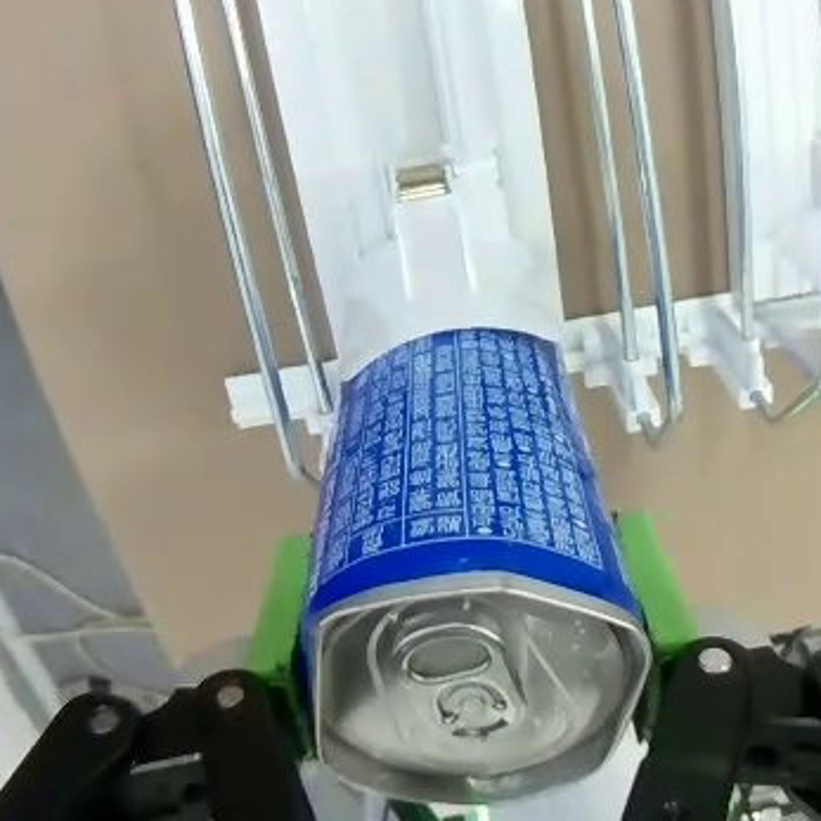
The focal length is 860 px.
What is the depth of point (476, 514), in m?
0.115
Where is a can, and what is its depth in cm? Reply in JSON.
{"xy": [472, 623], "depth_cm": 10.5}
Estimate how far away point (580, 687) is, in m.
0.111
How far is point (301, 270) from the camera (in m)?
0.237
